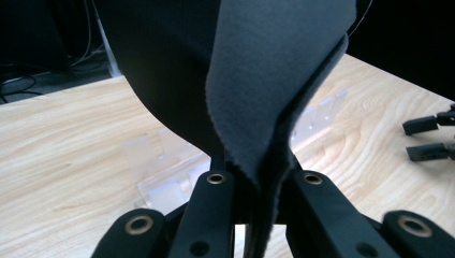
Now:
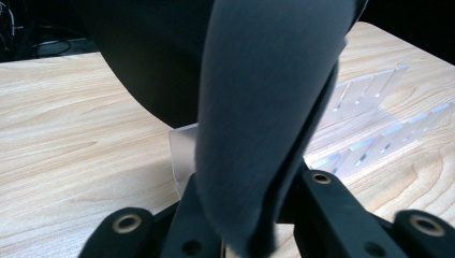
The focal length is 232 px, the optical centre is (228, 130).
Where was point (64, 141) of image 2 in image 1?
[43, 167]
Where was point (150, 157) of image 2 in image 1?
[115, 169]
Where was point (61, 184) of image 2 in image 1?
[45, 199]
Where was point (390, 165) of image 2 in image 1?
[305, 148]
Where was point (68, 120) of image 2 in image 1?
[44, 150]
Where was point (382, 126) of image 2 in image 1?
hidden
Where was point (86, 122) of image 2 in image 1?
[60, 149]
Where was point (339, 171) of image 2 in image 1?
hidden
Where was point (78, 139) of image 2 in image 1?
[55, 163]
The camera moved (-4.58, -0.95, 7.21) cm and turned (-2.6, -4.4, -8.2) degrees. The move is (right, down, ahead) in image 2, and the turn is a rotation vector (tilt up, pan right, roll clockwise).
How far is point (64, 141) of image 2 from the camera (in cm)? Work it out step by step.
In image 1: (43, 167)
Lens distortion: small
Without the rotation = (43, 167) rotated by (2.6, 4.4, 8.2) degrees = (69, 131)
Parallax in y = 131 - 141 = -10 px
Pixels from centre = 131 - 130 = 1 px
Depth = (focal length * move down - pixels from centre * move ahead) / parallax = (232 * (-0.95) - 1 * 7.21) / (-10) = (-220.4 - 7.21) / (-10) = -227.61 / (-10) = 22.8 cm
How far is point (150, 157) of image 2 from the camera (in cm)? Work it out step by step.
In image 1: (115, 169)
Lens distortion: small
Without the rotation = (115, 169) rotated by (2.6, 4.4, 8.2) degrees = (133, 143)
Parallax in x = 133 - 150 = -17 px
Pixels from centre = 133 - 228 = -95 px
Depth = (focal length * move right - pixels from centre * move ahead) / parallax = (232 * (-4.58) - (-95) * 7.21) / (-17) = (-1062.56 - (-684.95)) / (-17) = -377.61 / (-17) = 22.2 cm
